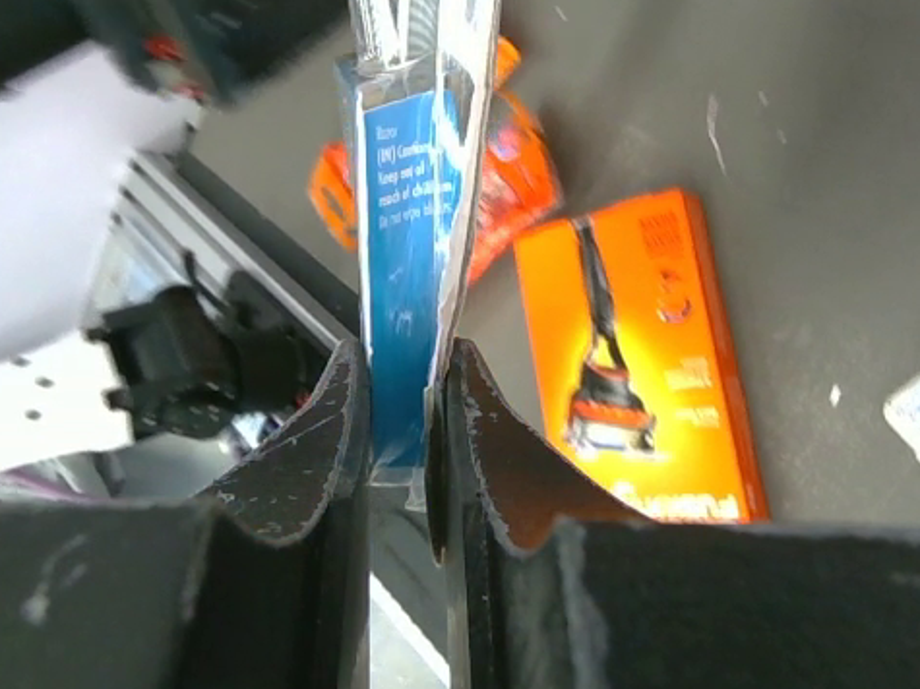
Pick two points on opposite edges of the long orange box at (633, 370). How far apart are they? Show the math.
True size ~ 10.3 cm
Edges: (539, 390), (732, 351)
Size in the image = sqrt((732 - 539)**2 + (390 - 351)**2) = 197 px
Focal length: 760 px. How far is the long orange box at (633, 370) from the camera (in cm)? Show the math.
Depth = focal length * true size / size in the image = 760 * 10.3 / 197 = 39.7 cm
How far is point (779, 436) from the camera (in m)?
0.356
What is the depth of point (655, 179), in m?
0.400
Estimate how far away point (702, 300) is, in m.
0.358
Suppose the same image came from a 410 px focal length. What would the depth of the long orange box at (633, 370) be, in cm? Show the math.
Depth = focal length * true size / size in the image = 410 * 10.3 / 197 = 21.4 cm
